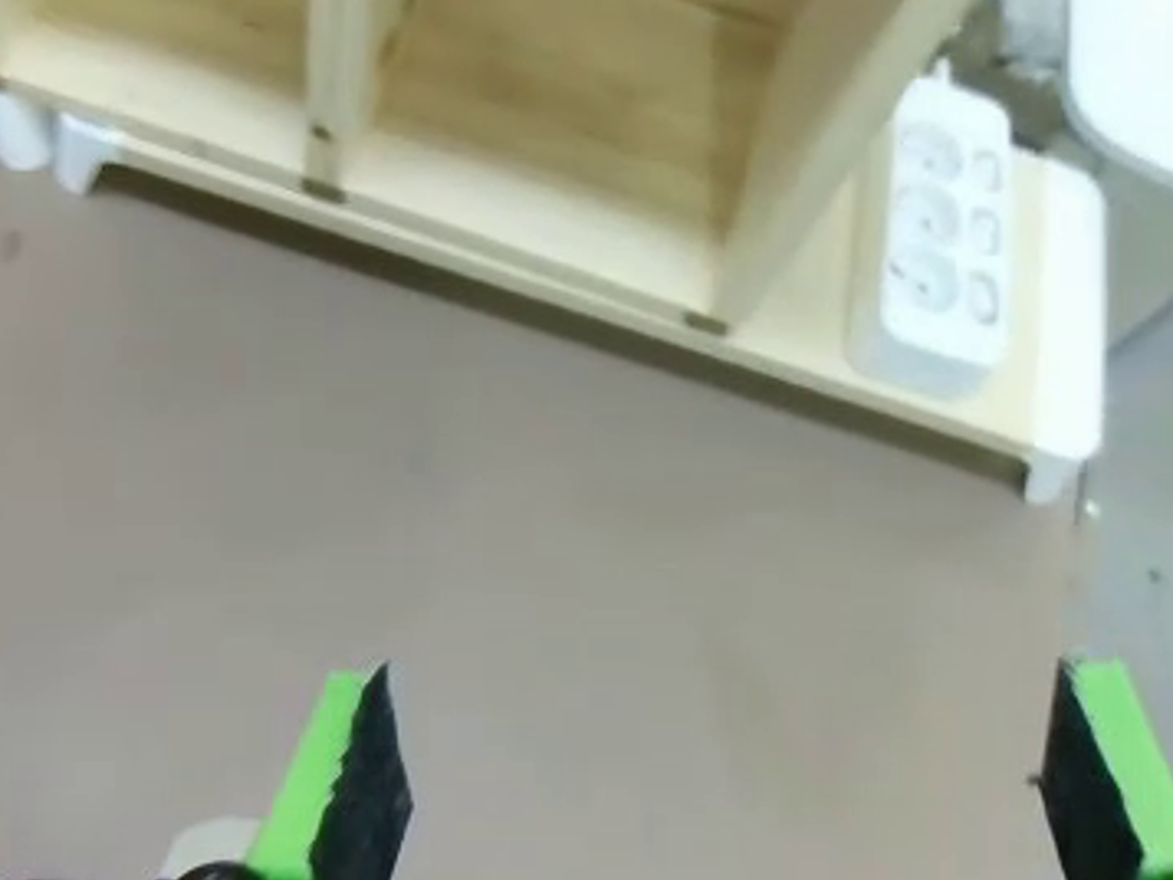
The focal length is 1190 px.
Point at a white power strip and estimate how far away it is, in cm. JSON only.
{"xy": [938, 185], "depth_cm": 60.4}
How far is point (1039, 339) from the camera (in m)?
0.63
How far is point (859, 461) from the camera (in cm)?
62.0
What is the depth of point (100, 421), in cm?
51.0
